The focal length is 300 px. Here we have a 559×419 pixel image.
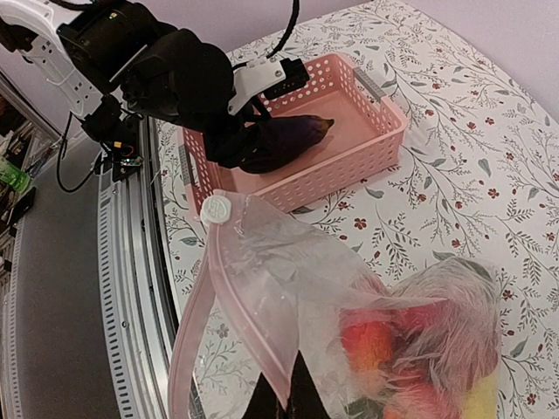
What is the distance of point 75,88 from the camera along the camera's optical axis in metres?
0.401

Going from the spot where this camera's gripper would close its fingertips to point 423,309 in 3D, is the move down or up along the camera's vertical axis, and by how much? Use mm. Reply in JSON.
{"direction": "down", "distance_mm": 53}

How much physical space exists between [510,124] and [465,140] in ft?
0.342

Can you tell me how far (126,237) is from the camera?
18.74 inches

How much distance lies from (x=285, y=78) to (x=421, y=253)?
0.260 meters

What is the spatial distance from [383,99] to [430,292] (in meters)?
0.248

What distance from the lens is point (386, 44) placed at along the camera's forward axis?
0.545m

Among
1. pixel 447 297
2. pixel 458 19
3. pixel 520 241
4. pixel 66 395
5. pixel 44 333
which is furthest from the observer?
pixel 458 19

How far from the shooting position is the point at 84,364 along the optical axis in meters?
0.378

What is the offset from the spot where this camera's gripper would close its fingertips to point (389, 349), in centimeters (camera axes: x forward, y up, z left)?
(16.4, -8.8, -10.5)

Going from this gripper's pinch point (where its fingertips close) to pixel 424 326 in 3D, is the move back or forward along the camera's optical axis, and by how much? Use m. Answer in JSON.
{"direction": "forward", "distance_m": 0.171}

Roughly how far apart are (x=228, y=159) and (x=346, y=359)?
0.253m

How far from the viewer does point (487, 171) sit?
359mm

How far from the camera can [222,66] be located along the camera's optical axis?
22.2 cm

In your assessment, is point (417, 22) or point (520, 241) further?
point (417, 22)

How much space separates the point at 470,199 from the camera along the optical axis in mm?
350

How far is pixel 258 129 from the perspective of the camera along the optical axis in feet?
1.075

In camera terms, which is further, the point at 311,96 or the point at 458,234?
the point at 311,96

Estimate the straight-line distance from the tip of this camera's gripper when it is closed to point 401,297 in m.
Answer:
0.241

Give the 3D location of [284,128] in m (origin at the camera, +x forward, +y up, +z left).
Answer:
(0.406, 0.110, -0.005)

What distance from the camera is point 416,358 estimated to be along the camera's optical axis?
25.0cm

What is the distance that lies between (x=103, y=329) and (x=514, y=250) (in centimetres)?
61.8

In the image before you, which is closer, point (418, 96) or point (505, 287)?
point (505, 287)

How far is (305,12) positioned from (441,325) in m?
0.790

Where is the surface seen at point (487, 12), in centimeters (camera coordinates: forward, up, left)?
(39.6, 38.2, -40.5)

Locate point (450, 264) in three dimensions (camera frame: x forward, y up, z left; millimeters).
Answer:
(311, -69, -202)

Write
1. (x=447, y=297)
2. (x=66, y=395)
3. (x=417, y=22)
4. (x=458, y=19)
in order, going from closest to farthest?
(x=447, y=297)
(x=66, y=395)
(x=458, y=19)
(x=417, y=22)
